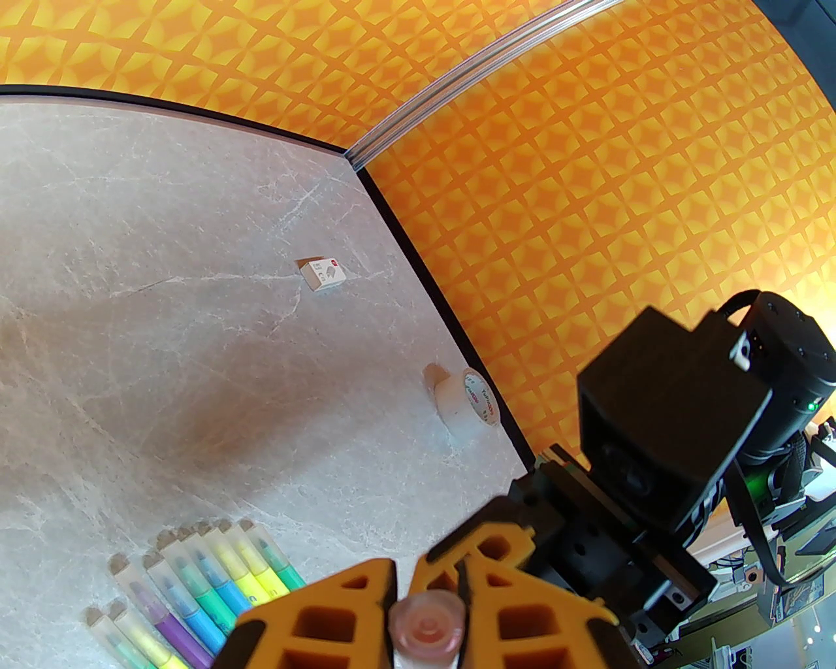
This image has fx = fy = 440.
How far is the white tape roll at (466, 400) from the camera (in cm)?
55.8
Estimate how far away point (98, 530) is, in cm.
18.1
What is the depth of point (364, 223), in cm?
66.0
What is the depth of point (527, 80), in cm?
65.0
